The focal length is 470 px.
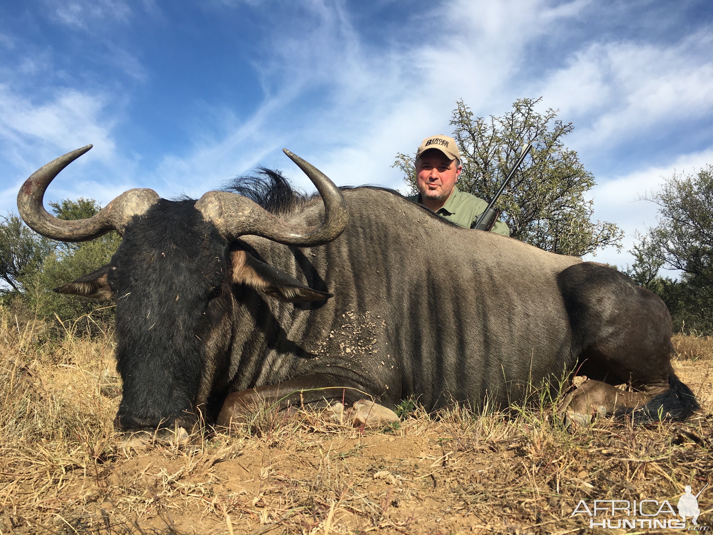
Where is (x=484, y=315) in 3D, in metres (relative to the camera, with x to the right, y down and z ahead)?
(1.11, 0.41, 4.10)

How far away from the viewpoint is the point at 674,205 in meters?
16.9

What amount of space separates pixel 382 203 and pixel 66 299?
6729 mm

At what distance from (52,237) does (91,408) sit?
1584mm

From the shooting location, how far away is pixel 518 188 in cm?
966

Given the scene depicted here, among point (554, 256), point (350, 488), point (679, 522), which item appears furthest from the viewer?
point (554, 256)

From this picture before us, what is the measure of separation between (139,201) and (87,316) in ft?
17.7

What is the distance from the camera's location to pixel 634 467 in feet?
6.61

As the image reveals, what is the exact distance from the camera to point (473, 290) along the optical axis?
4164 millimetres

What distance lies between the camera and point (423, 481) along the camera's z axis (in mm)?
2121

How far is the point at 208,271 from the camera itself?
3049 mm

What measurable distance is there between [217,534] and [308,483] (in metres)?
0.44

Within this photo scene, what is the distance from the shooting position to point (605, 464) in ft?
6.66

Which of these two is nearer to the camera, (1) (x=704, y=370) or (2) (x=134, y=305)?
(2) (x=134, y=305)

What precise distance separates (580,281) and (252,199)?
3083 mm

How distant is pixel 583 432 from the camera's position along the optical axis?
8.14 feet

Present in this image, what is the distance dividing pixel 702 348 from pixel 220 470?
9.18 m

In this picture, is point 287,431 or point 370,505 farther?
point 287,431

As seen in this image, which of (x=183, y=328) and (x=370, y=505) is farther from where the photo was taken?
(x=183, y=328)

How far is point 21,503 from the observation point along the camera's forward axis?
1967mm

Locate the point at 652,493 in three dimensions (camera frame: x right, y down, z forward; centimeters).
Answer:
(117, 90, 187)

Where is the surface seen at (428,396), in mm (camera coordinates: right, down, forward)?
(591, 1065, 3887)

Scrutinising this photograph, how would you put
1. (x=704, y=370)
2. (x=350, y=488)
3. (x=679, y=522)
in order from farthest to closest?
(x=704, y=370), (x=350, y=488), (x=679, y=522)
